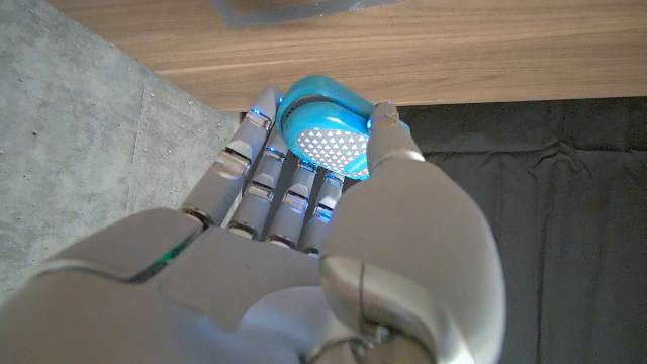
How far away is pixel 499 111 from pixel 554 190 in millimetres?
194

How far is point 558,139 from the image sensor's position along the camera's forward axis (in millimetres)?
475

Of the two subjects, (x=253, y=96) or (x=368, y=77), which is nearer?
(x=368, y=77)

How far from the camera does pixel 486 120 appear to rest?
50.3 centimetres

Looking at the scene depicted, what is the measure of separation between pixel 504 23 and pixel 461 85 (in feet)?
0.42

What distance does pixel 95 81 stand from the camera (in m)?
0.34

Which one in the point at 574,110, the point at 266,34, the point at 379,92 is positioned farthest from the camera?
the point at 574,110

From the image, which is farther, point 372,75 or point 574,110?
point 574,110

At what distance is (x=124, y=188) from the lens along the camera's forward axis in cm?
39.4

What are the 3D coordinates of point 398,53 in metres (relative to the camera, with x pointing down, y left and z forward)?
(-0.178, -0.114, 0.321)

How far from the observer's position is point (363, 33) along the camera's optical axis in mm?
293

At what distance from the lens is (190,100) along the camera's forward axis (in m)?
0.51

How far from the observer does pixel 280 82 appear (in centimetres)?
42.1

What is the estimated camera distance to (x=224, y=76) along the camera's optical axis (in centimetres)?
41.5

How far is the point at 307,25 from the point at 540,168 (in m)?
0.56

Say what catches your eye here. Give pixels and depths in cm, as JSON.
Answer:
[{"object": "worktop", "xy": [456, 51], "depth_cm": 30.9}]

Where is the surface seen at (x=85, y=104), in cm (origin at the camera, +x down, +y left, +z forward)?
(-11.4, 34.7, 33.3)

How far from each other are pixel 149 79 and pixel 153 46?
0.317ft
